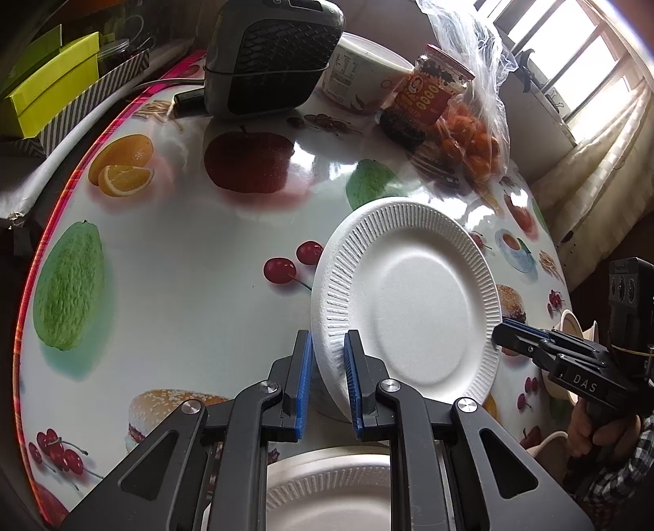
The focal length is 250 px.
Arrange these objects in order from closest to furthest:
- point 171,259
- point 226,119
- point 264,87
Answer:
point 171,259 → point 264,87 → point 226,119

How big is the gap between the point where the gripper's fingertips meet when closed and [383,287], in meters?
0.049

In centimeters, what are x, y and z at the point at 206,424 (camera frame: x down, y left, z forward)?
(4.7, 3.7, 6.2)

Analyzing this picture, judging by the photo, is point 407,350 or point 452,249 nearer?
point 407,350

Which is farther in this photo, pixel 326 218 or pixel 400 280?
pixel 326 218

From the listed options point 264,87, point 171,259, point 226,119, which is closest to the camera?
point 171,259

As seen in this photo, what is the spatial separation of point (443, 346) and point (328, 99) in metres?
0.312

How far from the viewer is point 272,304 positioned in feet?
0.487

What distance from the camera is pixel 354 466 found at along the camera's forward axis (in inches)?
4.19

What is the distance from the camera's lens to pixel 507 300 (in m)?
0.234

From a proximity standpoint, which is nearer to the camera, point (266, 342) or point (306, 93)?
point (266, 342)

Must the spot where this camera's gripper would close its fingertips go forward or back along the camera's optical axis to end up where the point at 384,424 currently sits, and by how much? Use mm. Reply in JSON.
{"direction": "back", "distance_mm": 66}

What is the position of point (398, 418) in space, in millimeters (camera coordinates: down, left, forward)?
(42, -21, 62)

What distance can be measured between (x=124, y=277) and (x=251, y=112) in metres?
0.177

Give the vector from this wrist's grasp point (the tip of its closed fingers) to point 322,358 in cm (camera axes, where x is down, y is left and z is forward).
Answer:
(0.6, 0.1, -1.3)

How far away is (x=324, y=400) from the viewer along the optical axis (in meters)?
0.136

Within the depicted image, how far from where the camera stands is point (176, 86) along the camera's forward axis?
195 mm

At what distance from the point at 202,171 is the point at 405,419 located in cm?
20.0

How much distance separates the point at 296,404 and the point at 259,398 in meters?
0.012

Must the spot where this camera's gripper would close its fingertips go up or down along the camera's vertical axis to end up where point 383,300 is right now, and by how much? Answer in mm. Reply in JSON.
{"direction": "up", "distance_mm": 19}

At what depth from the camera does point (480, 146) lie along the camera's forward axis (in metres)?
0.269

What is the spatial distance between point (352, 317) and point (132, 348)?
0.130 m

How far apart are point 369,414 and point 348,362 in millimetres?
33

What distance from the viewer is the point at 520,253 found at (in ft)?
0.958

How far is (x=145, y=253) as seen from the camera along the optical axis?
13.1 centimetres

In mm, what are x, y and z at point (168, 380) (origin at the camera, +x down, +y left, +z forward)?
(59, 87, 111)

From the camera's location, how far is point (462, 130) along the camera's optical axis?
0.270 metres
